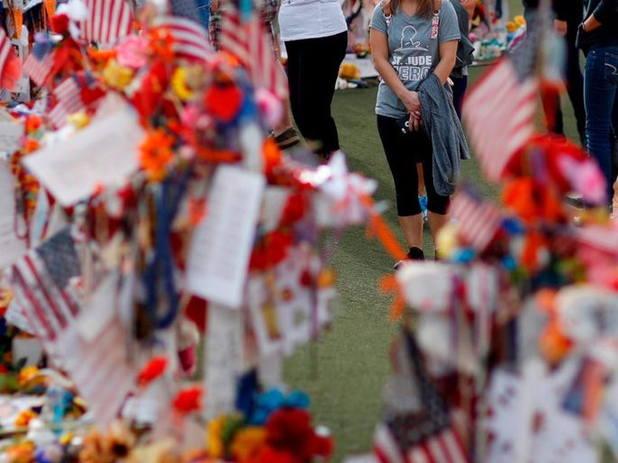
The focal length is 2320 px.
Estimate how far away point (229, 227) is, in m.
6.14
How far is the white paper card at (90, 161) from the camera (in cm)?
671.9
